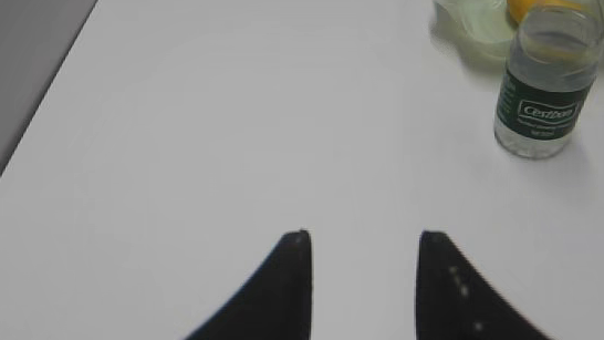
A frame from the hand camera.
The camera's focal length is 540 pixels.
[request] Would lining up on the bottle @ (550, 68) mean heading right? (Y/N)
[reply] Y.
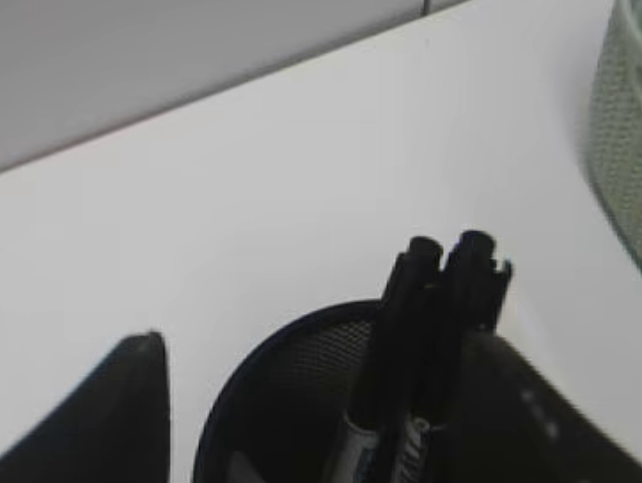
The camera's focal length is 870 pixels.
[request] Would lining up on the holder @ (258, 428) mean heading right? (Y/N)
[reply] N.
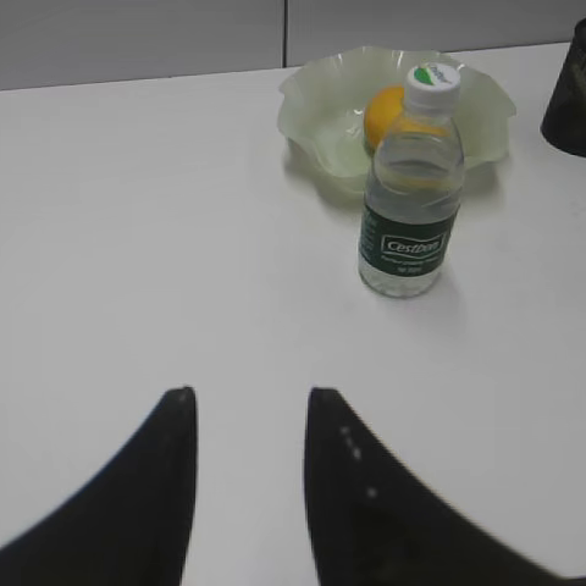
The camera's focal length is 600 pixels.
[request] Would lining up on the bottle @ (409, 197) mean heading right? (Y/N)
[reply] Y.
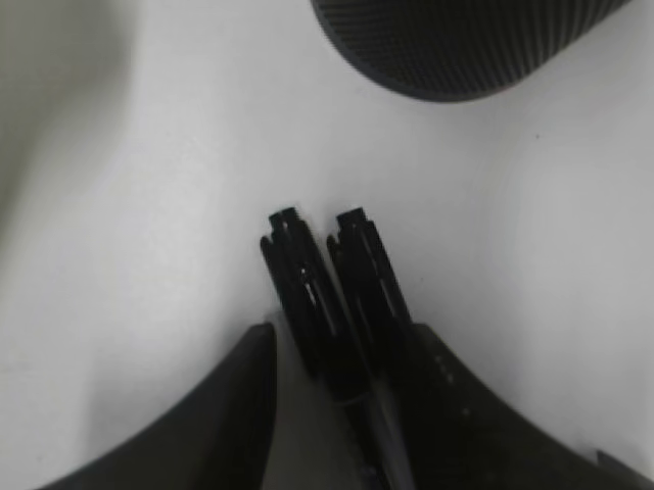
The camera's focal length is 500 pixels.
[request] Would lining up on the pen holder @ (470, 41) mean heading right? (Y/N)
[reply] Y.
